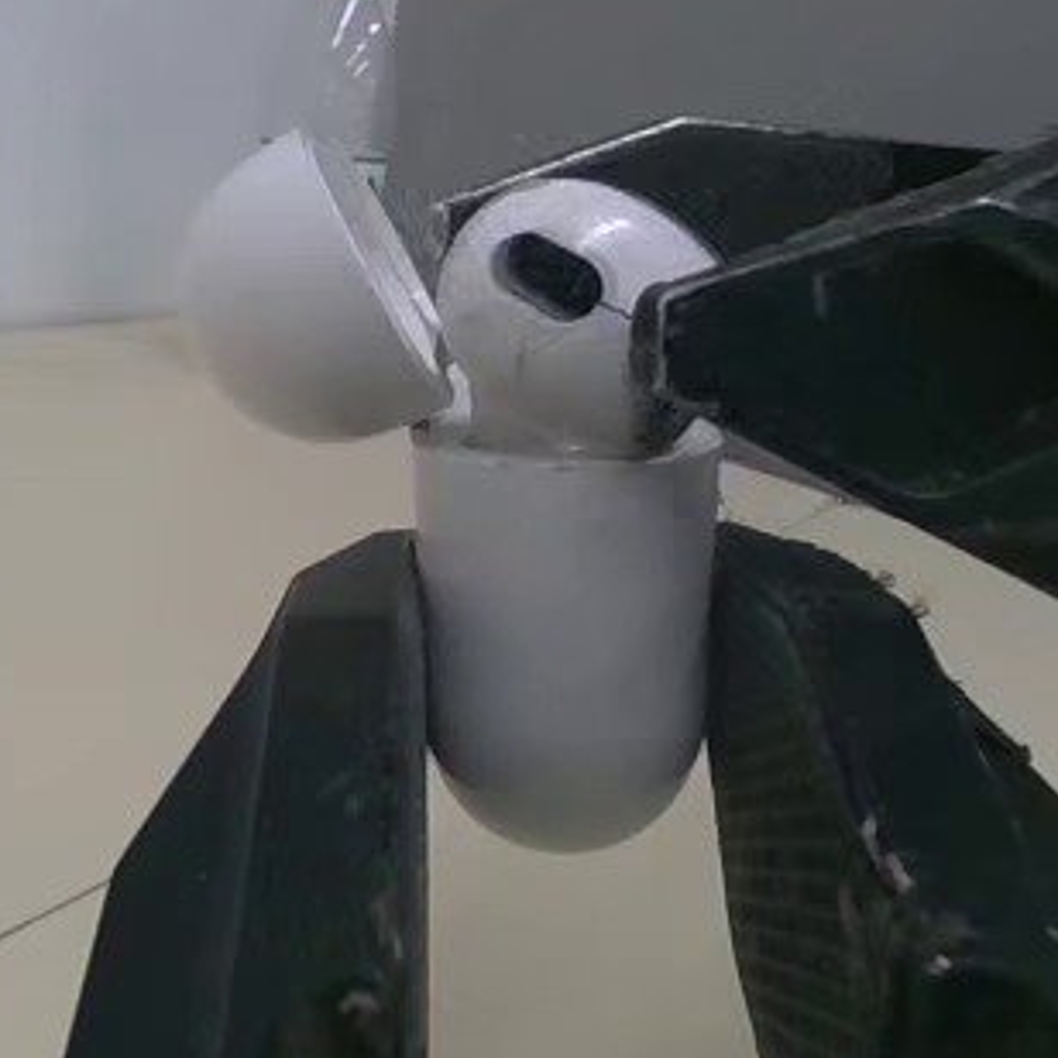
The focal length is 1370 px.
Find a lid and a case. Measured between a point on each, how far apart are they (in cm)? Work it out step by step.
Lid: at (290, 290), depth ~ 7.4 cm
Case: at (558, 674), depth ~ 8.2 cm
Gap across the image ~ 2.7 cm
Depth gap = 8.2 - 7.4 = 0.8 cm
Straight-line distance = sqrt(gap across the image**2 + depth gap**2) = sqrt(2.7**2 + 0.8**2) = 2.8 cm
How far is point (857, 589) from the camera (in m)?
0.079
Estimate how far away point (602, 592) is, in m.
0.080
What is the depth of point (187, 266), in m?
0.080
